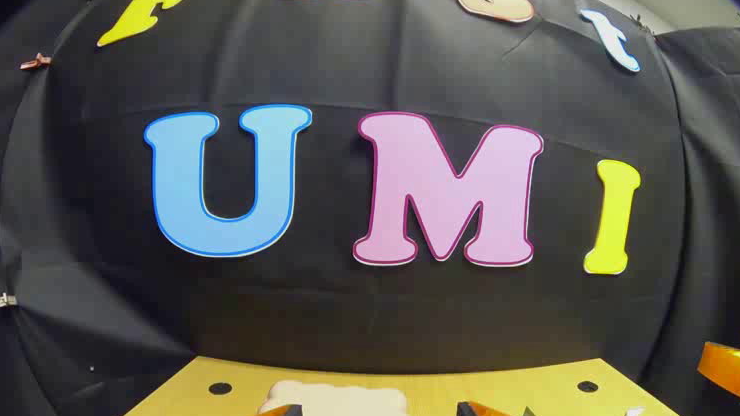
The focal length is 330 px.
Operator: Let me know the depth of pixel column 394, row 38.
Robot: 0.574 meters
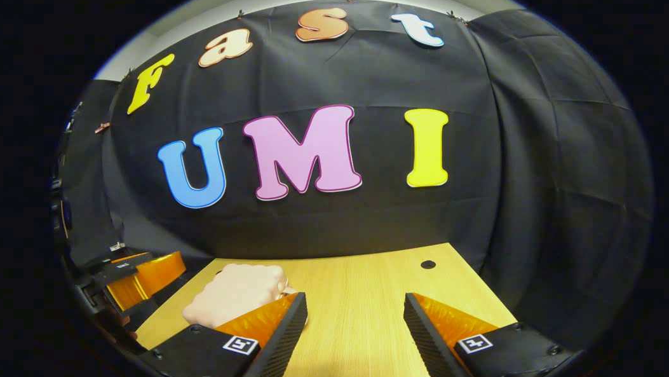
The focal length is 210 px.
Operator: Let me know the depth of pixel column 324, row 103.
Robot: 0.598 meters
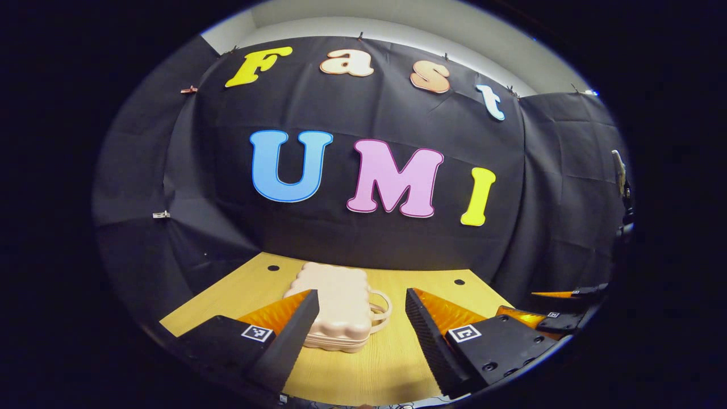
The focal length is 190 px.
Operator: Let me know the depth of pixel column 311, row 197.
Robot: 0.704 meters
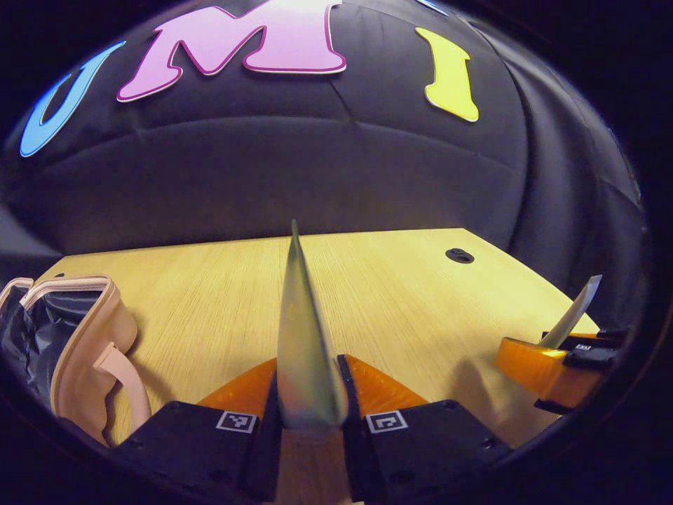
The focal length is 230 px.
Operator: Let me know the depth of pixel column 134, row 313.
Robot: 0.189 meters
